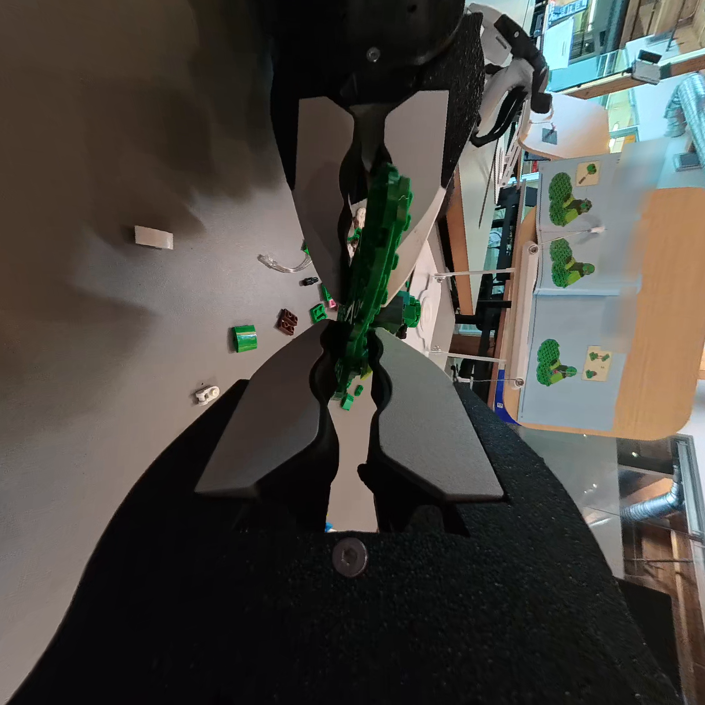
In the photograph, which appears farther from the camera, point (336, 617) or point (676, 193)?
point (676, 193)

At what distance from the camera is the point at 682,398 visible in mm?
408

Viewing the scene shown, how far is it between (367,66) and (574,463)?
4203mm

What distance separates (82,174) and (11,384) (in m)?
0.089

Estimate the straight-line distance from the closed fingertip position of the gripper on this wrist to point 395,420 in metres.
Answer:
0.070

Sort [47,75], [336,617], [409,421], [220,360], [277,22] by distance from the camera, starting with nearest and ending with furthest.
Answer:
1. [336,617]
2. [409,421]
3. [47,75]
4. [277,22]
5. [220,360]

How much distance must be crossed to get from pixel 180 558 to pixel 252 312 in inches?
6.85

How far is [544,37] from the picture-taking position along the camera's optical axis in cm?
430.3

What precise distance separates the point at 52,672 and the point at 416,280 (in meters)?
0.502

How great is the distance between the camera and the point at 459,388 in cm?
9.1

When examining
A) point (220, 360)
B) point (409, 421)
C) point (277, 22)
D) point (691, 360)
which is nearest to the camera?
point (409, 421)

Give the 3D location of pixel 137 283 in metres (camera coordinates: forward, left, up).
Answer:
(0.145, 0.106, 0.034)

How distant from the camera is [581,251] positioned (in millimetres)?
405

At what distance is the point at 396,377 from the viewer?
95 millimetres

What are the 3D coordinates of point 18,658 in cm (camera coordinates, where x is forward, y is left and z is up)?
(12.1, 13.6, -12.5)

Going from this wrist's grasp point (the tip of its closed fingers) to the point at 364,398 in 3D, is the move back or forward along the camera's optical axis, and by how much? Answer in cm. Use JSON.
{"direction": "forward", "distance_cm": 22.9}

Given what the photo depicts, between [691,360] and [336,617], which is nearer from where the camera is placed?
[336,617]

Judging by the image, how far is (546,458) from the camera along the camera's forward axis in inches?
133.32

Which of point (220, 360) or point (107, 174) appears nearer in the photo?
point (107, 174)

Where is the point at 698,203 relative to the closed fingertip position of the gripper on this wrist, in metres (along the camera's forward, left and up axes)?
(0.232, -0.438, 0.179)

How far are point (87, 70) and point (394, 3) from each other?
130mm

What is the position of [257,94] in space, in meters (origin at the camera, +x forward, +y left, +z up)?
(0.194, 0.063, 0.170)

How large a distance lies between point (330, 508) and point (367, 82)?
35.1 centimetres

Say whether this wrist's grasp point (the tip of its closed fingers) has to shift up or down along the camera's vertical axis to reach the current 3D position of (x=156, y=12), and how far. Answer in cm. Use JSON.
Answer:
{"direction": "up", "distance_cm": 15.2}

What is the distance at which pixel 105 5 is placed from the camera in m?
0.125

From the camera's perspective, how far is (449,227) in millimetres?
579

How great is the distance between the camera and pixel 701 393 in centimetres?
306.9
